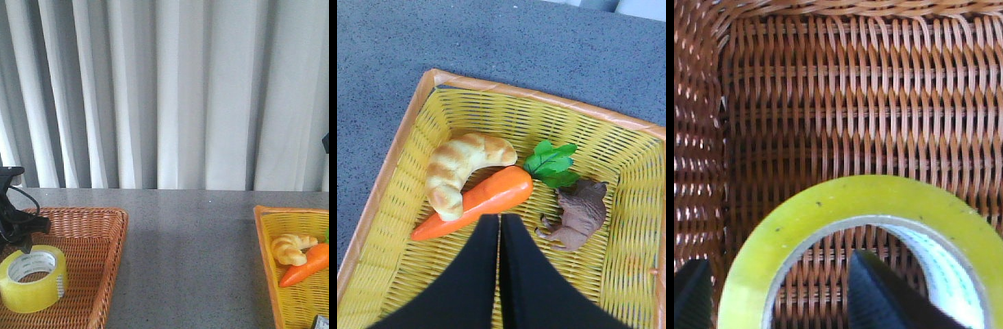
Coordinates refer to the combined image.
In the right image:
- the tape located at (876, 245) L/R of the fingertips: Right
- the tape located at (876, 245) approach depth from the jaw tips: 7 cm
